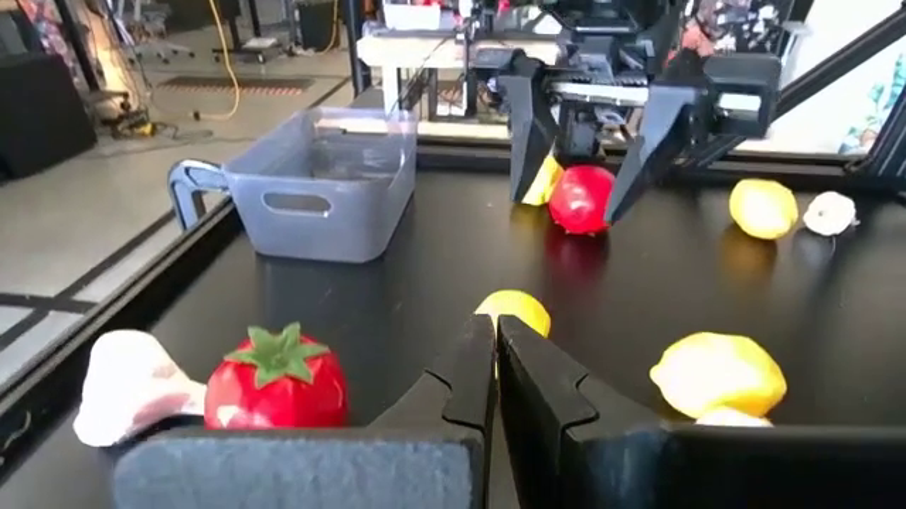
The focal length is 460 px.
In this picture, the grey-blue bin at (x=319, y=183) is left of the gripper or right? Answer: left
In this picture, the red tomato at (x=278, y=381) is left of the gripper or right? Answer: left
In this picture, the toy lemon at (x=715, y=372) is left of the gripper or right? Answer: right
To have my jaws aim straight at the toy lemon at (x=715, y=372), which way in my camera view: up or down? Answer: down
If I'm looking through this camera, how far away is the red tomato at (x=278, y=381)? Roughly is fine. Answer: 215 millimeters
Looking through the gripper camera, what's the vertical distance between the gripper's aim line and the red tomato at (x=278, y=381)? Roughly is fine. Answer: 72 millimeters down
fingertips to the toy lemon at (x=715, y=372), forward component along the gripper's axis only? Roughly is fine. Answer: 118 millimeters
